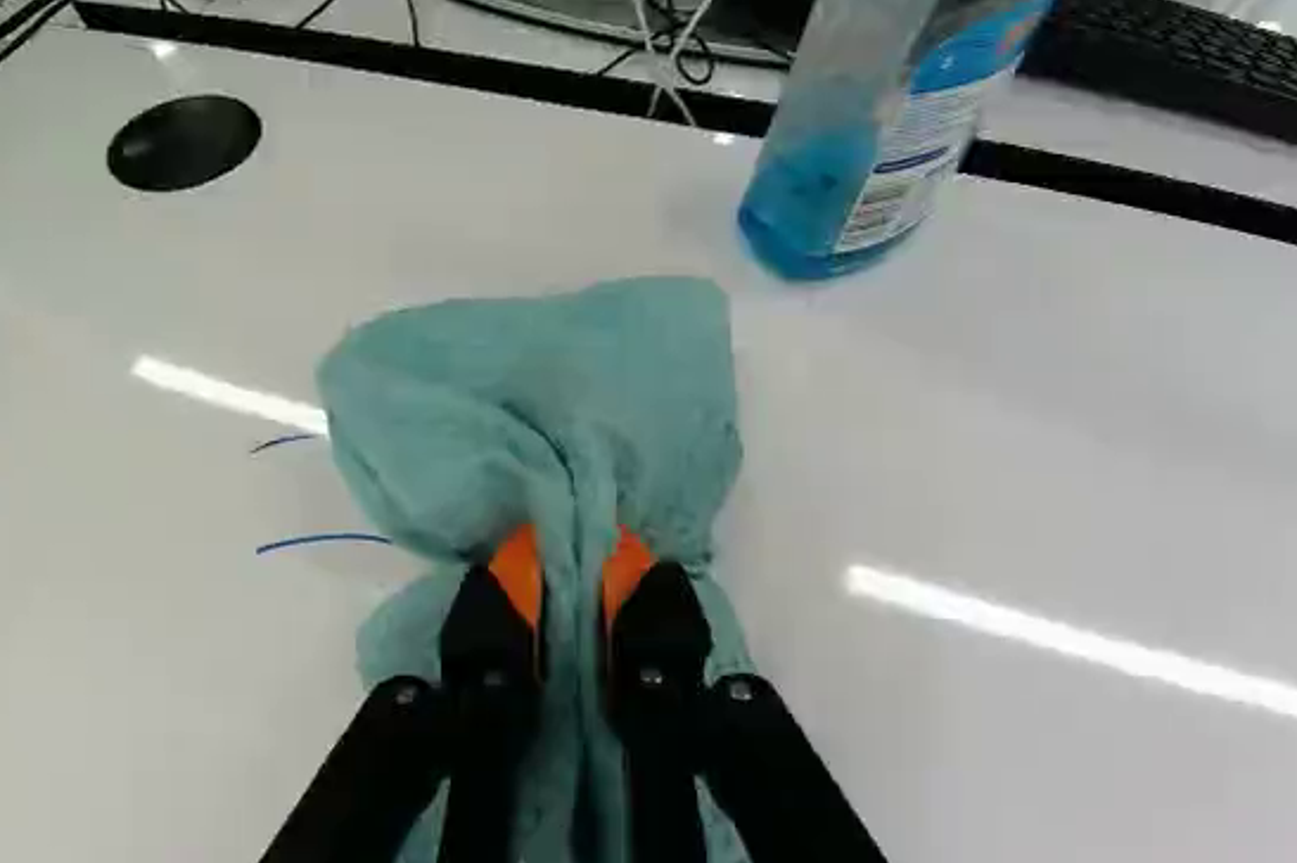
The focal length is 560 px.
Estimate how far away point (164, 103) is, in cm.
35.4
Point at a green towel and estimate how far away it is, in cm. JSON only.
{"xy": [560, 382], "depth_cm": 17.6}
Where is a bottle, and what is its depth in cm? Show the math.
Location: (866, 160)
Endpoints: (808, 22), (987, 92)
Span in pixels = √((987 − 808)² + (92 − 22)²) = 192 px
Real span ≈ 7.3 cm
Distance = focal length × real span / span in pixels = 560 × 7.3 / 192 = 21.3 cm
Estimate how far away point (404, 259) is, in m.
0.296
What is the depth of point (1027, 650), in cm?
20.6
